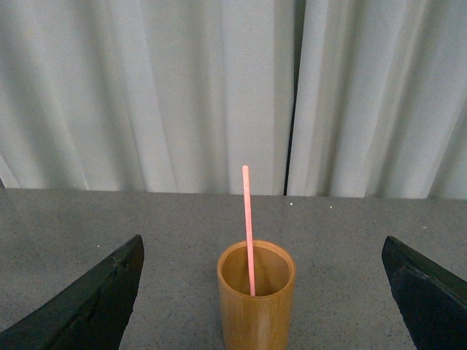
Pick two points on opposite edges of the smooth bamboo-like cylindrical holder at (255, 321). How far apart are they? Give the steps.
Actual span ≈ 7.2 cm
Edge pixels: (220, 294), (292, 294)
Apparent span = 292 - 220 = 72 px
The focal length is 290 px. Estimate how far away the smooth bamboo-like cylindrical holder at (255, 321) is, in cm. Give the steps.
Depth = focal length × actual span / apparent span = 290 × 7.2 / 72 = 29.0 cm
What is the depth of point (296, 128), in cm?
57.2
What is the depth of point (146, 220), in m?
0.581
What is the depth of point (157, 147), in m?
0.615
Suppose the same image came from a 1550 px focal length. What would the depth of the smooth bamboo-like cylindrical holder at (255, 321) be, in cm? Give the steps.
Depth = focal length × actual span / apparent span = 1550 × 7.2 / 72 = 155.0 cm
